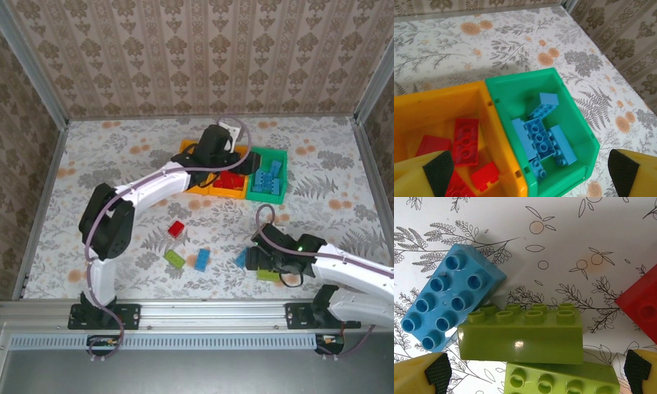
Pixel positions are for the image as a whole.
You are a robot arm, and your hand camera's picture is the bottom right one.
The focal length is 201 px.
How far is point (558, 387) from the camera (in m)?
0.113
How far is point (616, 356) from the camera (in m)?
0.123
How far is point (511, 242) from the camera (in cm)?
12.4
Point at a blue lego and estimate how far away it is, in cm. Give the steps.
Pixel: (451, 297)
Edges: (414, 336), (484, 256)
Span in the image = √((484 - 414)² + (336 - 256)²) = 106 px
True span ≈ 6.5 cm
Distance from the camera = focal length · true span / span in the image = 201 · 6.5 / 106 = 12.3 cm
